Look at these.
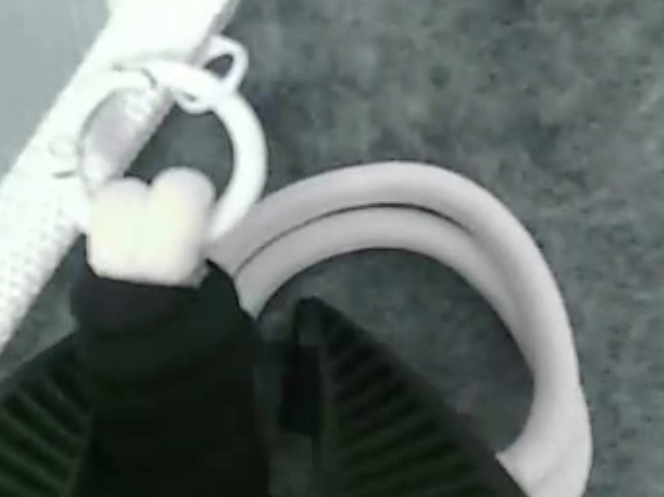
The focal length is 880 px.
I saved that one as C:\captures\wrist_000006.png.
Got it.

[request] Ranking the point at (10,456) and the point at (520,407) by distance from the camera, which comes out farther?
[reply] Between the point at (520,407) and the point at (10,456), the one that lies farther from the camera is the point at (520,407).
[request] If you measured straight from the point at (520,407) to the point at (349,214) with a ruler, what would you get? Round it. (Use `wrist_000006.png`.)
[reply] A straight line from the point at (520,407) to the point at (349,214) would be 5 cm long.
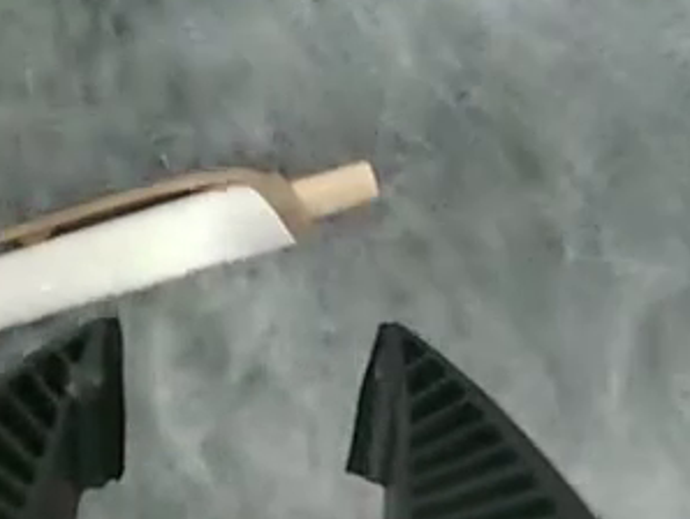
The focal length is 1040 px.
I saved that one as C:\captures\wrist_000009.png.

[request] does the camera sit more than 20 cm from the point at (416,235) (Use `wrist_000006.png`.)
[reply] no
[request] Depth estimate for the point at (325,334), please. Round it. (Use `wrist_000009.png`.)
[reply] As far as I can tell, the point at (325,334) is 16 cm from the camera.
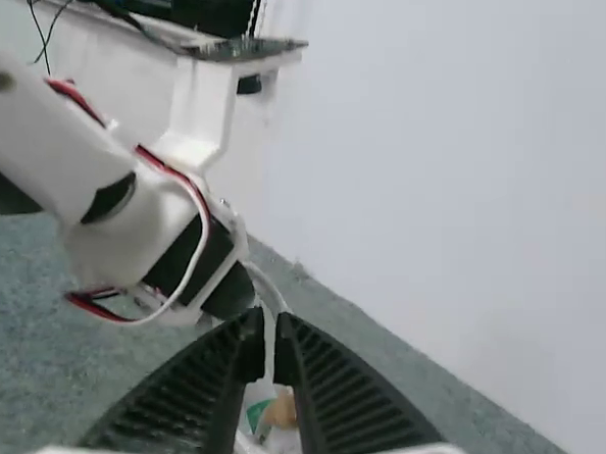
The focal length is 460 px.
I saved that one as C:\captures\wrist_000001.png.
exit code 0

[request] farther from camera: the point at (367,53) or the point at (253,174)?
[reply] Depth comparison of the point at (367,53) and the point at (253,174): the farther is the point at (253,174).
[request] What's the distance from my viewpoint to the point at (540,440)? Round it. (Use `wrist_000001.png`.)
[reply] The point at (540,440) is at a depth of 44 cm.
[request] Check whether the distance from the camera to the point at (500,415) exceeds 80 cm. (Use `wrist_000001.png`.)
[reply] no
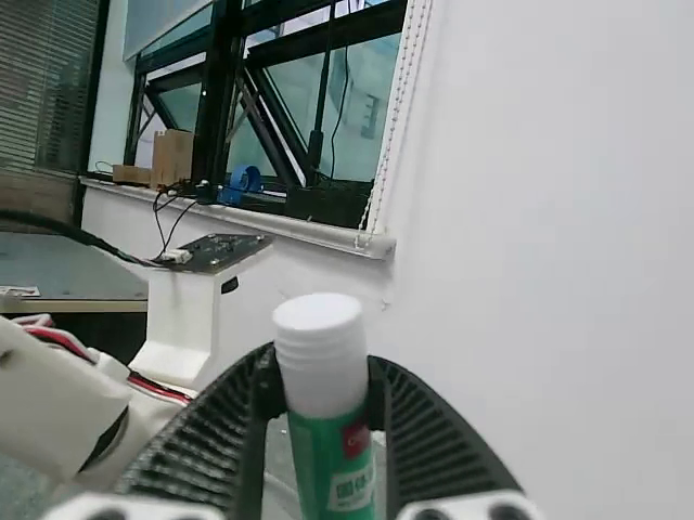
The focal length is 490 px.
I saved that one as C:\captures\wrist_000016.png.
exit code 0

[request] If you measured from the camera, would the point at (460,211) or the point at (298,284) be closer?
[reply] For the point at (460,211) versus the point at (298,284), closer to the camera is the point at (460,211).
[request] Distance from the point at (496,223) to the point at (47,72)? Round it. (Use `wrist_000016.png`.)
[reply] Between the point at (47,72) and the point at (496,223), the distance is 243 cm.
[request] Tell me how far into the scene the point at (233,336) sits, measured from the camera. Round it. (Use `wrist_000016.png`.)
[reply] Relative to the camera, the point at (233,336) sits at a depth of 102 cm.
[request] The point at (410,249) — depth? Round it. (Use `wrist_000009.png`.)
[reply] Relative to the camera, the point at (410,249) sits at a depth of 16 cm.
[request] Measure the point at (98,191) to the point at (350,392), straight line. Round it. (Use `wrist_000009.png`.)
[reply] Going straight from the point at (98,191) to the point at (350,392) covers 5 cm.
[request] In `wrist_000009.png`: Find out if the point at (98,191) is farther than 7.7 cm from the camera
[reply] yes
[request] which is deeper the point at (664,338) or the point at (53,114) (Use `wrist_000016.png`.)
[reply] Between the point at (664,338) and the point at (53,114), the object deeper in the scene is the point at (53,114).
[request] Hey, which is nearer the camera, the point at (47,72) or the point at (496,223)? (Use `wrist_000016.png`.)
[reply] Comparing the point at (47,72) with the point at (496,223), the nearer to the camera is the point at (496,223).
